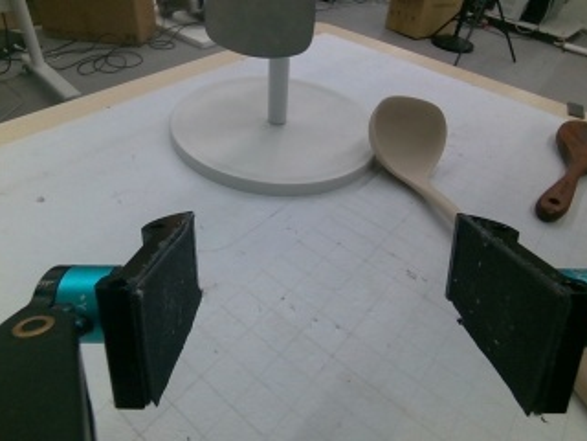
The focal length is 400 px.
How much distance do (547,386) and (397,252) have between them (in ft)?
0.77

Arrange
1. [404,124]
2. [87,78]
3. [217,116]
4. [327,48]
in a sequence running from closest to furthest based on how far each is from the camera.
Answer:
[404,124] → [217,116] → [327,48] → [87,78]

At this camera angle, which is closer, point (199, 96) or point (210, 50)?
point (199, 96)

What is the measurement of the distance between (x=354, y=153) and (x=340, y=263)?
0.13 metres

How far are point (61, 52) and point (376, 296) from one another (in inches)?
86.75

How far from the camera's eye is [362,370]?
0.23 meters

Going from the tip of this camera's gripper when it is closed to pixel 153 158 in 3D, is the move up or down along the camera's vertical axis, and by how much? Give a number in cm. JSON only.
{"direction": "up", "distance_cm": 6.2}

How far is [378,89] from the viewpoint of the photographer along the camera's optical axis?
1.683ft

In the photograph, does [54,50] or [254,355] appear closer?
[254,355]

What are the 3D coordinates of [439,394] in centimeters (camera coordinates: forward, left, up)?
(22.3, -8.1, -9.7)

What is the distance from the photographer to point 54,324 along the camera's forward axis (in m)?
0.07

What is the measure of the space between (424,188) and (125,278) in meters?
0.31

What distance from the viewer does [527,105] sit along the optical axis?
0.52 m

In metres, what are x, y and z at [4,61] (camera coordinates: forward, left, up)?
(1.780, 1.325, 0.728)

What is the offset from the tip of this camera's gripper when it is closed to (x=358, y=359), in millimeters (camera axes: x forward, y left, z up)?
(119, -31, -73)

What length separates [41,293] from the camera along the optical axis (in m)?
0.08

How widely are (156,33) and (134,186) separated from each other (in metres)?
2.21

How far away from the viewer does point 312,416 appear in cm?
20.6

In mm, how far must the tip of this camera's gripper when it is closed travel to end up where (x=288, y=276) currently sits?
161

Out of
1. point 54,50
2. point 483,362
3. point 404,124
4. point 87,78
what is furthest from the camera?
point 54,50

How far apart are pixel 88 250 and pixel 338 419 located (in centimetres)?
19.4

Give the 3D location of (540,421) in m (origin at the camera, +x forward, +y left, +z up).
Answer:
(0.218, -0.134, -0.109)

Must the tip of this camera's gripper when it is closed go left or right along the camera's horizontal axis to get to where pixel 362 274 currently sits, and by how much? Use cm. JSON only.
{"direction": "right", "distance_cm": 4.1}

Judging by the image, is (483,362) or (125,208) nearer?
(483,362)

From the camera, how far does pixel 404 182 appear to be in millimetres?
366

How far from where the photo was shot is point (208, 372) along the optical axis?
0.712 feet

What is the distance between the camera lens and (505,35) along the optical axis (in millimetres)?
2793
